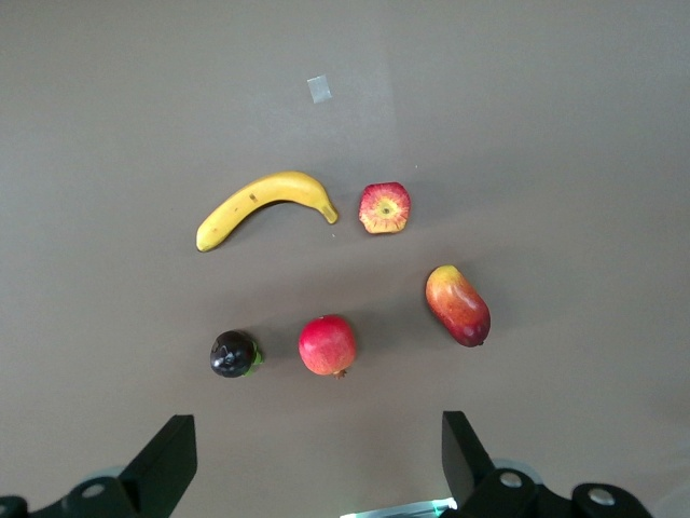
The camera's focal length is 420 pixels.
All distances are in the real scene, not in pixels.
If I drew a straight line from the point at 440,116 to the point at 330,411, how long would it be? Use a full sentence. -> The real-world distance between the point at 440,116 and the point at 330,411 is approximately 0.451 m.
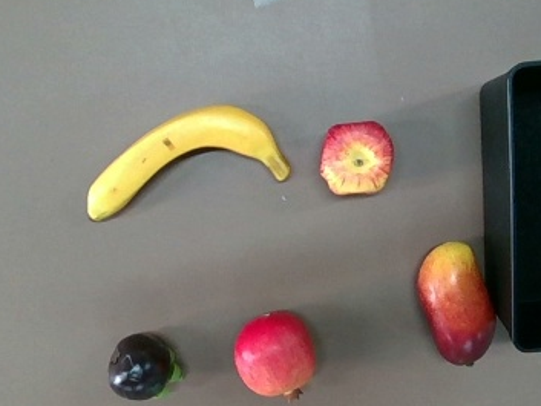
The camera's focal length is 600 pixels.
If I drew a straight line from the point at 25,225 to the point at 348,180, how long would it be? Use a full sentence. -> The real-world distance between the point at 25,225 and the point at 348,180 is approximately 0.315 m.
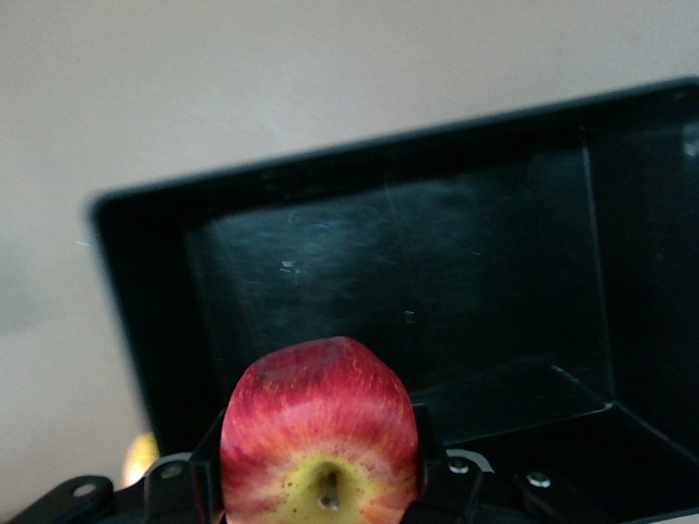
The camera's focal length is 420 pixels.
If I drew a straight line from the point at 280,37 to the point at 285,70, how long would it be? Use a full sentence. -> The real-world distance between the point at 280,37 and the point at 285,70 is approximately 0.022 m.
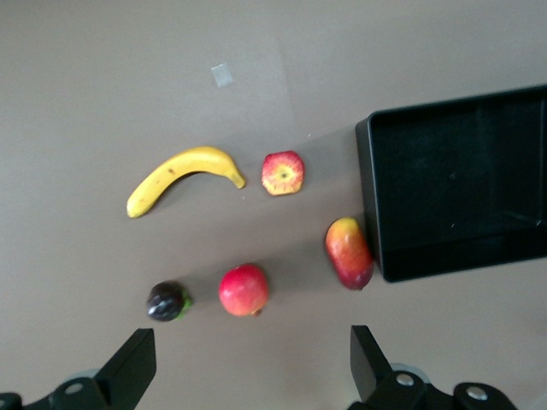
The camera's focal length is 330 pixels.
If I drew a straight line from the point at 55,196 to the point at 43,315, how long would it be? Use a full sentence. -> The real-world distance between the point at 55,196 and the point at 43,315 is approximately 0.218 m.
